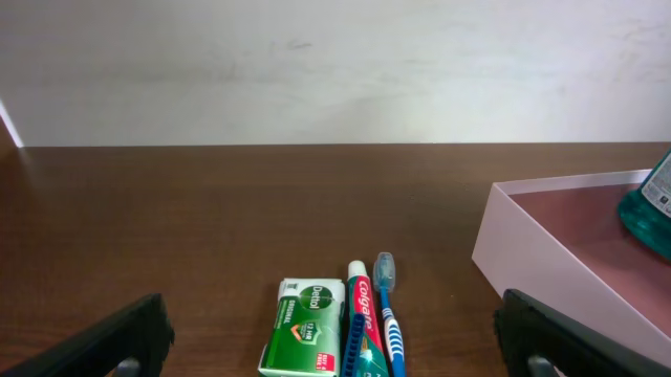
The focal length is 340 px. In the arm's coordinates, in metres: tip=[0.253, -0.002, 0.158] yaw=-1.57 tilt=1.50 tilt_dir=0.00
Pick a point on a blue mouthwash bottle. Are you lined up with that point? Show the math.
Blue mouthwash bottle: pixel (644, 208)
Spot straight below the gripper: below the image
Gap right in the image: about 0.289 m
Gap up in the image: about 0.200 m
Image right, in the arm's axes = (cos(yaw), sin(yaw)) = (cos(-1.57), sin(-1.57)) = (0.001, -1.000)
Image up, in the arm's axes = (-sin(yaw), cos(yaw)) = (1.000, 0.001)
Move = gap right * image right + gap up * image up = 0.289 * (0.001, -1.000) + 0.200 * (1.000, 0.001) = (0.200, -0.289) m
Target = tip + move = (0.253, -0.002) + (0.200, -0.289) = (0.453, -0.291) m
Length of the move = sqrt(0.200^2 + (-0.289)^2) = 0.351 m
Lined up (within 0.02 m)? 0.351 >= 0.02, so no
